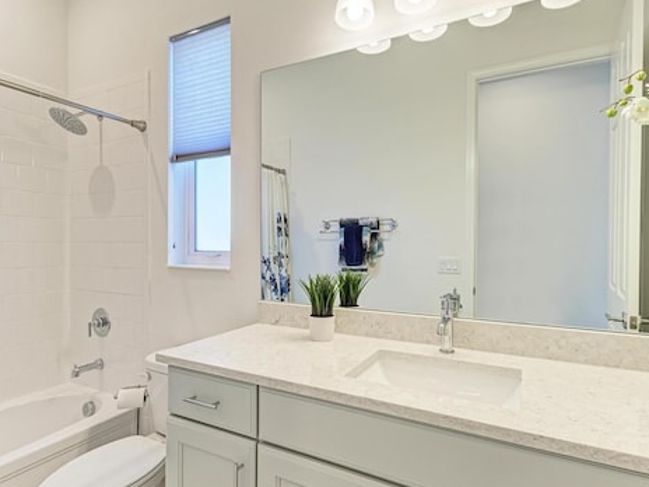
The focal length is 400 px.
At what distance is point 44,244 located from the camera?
2223 millimetres

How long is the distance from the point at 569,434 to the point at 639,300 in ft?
1.87

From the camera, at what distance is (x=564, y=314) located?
114 centimetres

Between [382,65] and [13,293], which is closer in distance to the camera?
[382,65]

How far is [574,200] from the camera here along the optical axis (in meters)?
1.14

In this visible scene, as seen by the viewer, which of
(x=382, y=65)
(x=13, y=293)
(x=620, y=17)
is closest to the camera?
(x=620, y=17)

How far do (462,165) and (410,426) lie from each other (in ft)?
2.73

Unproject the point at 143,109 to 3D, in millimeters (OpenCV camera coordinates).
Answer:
(-917, -677, 2012)

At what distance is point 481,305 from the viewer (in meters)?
1.26

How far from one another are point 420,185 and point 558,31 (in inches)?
22.8

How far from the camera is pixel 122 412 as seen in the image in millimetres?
1901

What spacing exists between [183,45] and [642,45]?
180 centimetres

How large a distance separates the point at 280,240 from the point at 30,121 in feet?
5.44

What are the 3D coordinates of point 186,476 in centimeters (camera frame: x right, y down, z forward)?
(-40, 68, 115)

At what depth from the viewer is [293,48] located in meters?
1.58

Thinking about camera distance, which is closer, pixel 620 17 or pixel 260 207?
pixel 620 17

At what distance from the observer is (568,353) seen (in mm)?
1114

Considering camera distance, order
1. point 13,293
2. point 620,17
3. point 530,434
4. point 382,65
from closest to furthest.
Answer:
point 530,434
point 620,17
point 382,65
point 13,293

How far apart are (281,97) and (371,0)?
0.47 m

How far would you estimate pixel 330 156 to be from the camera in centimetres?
154

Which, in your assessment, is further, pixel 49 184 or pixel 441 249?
pixel 49 184

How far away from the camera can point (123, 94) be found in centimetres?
208

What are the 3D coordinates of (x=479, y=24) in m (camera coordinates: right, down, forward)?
(0.48, -0.69, 1.25)
